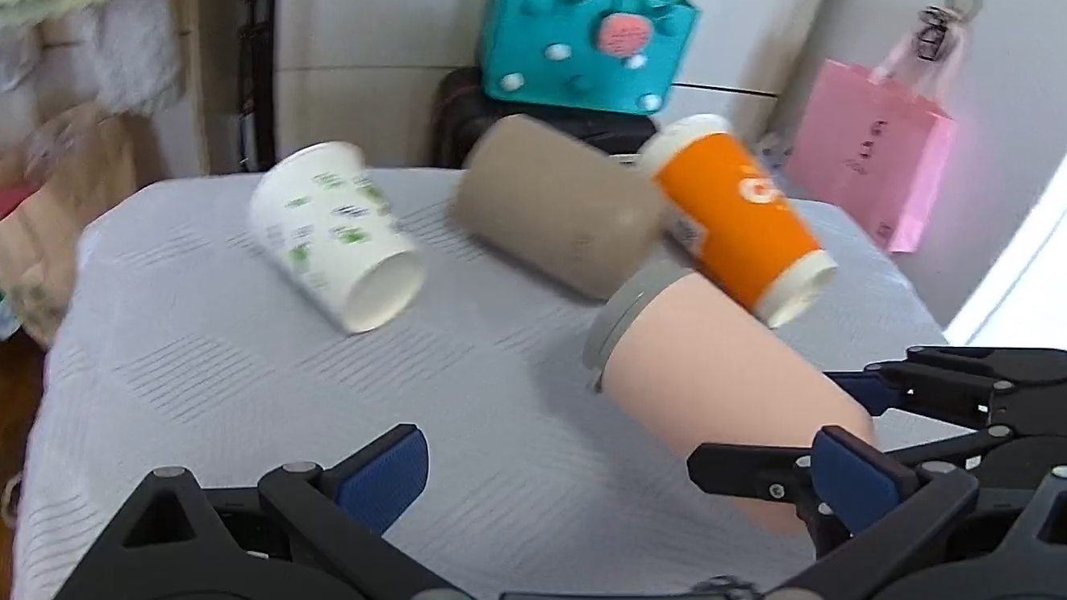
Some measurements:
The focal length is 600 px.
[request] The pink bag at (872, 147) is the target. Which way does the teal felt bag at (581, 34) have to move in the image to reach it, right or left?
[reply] right
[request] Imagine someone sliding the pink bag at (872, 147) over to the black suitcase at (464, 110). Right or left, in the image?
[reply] left
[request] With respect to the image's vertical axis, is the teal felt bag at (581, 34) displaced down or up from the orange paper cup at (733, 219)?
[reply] up
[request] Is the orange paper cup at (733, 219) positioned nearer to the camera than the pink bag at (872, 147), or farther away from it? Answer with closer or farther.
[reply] closer
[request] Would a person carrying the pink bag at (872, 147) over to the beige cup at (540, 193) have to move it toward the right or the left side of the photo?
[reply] left
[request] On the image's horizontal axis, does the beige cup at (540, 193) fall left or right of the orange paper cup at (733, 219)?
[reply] left
